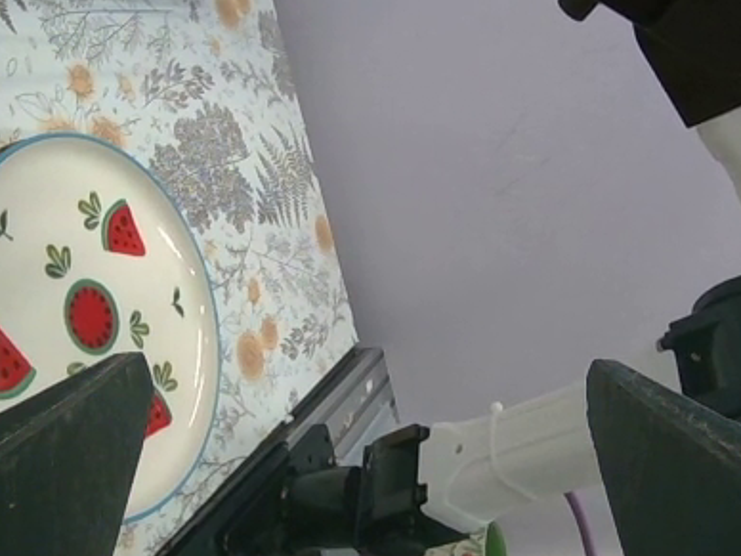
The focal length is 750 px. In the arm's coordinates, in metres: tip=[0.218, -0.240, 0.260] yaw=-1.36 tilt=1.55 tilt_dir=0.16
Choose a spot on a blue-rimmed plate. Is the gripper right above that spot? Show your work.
Blue-rimmed plate: at (71, 266)
Where the gripper would land: left of the image
Gap right in the image ≈ 0.112 m
Gap up in the image ≈ 0.165 m
Image right, in the arm's axes = (cos(yaw), sin(yaw)) = (cos(-1.36), sin(-1.36)) = (0.209, -0.978)
Image up, in the arm's axes = (-sin(yaw), cos(yaw)) = (0.978, 0.209)
Move = gap right * image right + gap up * image up = 0.112 * (0.209, -0.978) + 0.165 * (0.978, 0.209) = (0.185, -0.075) m
New position = tip + move = (0.218, -0.240) + (0.185, -0.075) = (0.403, -0.315) m
Length of the move = sqrt(0.185^2 + (-0.075)^2) = 0.200 m
Lined up (within 0.02 m)? 0.200 >= 0.02, so no
